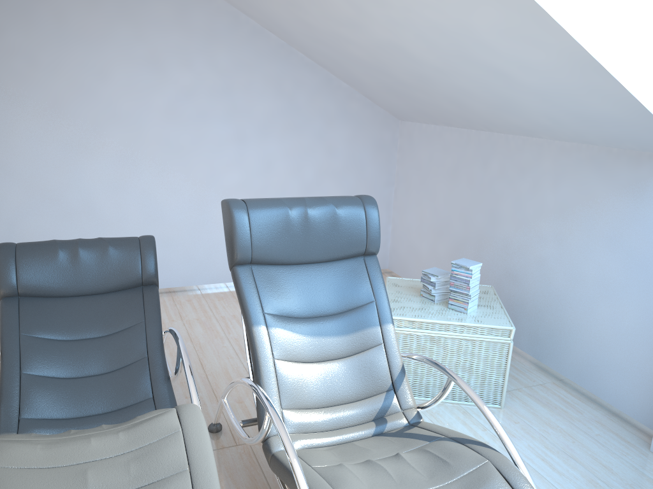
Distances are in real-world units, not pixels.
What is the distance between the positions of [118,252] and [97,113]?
188 centimetres

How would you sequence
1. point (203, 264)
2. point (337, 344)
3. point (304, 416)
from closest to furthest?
point (304, 416) < point (337, 344) < point (203, 264)

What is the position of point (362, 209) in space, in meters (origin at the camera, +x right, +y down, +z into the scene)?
(0.17, -0.17, 2.69)

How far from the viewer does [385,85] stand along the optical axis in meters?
4.39

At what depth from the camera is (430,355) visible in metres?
3.27

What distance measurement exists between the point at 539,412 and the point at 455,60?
207cm

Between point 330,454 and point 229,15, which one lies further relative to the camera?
point 229,15

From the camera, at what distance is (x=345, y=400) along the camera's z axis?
2422 millimetres

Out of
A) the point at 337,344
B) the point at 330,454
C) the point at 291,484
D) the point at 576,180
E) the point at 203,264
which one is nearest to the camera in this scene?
the point at 291,484

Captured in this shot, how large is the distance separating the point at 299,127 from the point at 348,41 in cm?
125

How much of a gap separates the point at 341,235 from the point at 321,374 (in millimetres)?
648

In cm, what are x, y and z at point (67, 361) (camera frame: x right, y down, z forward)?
(-115, 52, 251)

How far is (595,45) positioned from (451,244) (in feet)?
8.18

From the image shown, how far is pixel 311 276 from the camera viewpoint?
2597 millimetres

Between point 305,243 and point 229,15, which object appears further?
point 229,15

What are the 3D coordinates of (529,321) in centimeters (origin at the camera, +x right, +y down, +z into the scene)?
(140, 53, 389)

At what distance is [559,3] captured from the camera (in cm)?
220

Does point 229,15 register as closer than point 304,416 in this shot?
No

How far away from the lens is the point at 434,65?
3406mm

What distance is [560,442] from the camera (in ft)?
9.80

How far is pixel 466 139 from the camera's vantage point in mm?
4403

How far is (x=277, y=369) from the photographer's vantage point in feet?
7.65

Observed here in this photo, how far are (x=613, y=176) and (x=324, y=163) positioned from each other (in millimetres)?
2548
